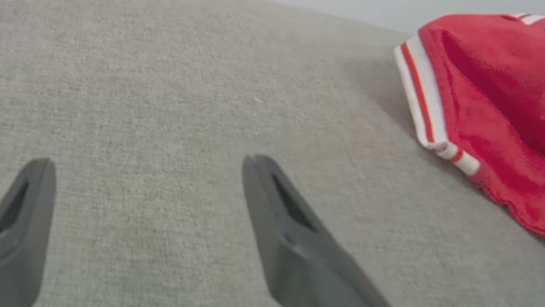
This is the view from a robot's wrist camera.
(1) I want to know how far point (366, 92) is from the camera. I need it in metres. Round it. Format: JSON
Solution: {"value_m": 0.31}
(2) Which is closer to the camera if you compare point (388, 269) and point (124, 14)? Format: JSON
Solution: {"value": "point (388, 269)"}
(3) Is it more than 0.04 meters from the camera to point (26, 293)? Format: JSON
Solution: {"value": true}
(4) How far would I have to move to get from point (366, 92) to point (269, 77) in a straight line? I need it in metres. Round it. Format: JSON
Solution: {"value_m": 0.07}
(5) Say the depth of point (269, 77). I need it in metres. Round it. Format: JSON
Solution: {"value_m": 0.28}
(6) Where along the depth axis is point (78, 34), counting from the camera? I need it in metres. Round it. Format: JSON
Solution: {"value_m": 0.24}
